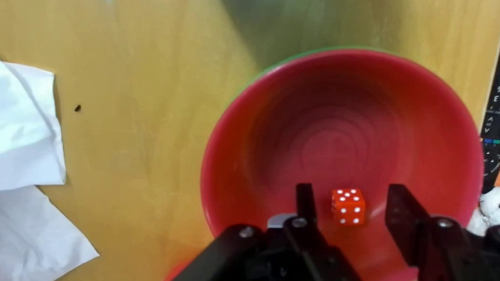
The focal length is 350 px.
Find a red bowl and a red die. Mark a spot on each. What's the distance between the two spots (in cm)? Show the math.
Red bowl: pixel (330, 113), depth ≈ 18.2 cm
Red die: pixel (348, 207), depth ≈ 18.7 cm
Offset across the image ≈ 5.0 cm
Depth offset = 18.7 - 18.2 = 0.5 cm
Distance = √(offset across the image² + depth offset²) = √(5.0² + 0.5²) = 5.0 cm
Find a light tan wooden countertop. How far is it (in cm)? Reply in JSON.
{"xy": [133, 138], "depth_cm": 19.4}
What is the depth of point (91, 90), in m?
0.183
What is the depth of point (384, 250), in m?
0.186
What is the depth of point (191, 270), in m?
0.100
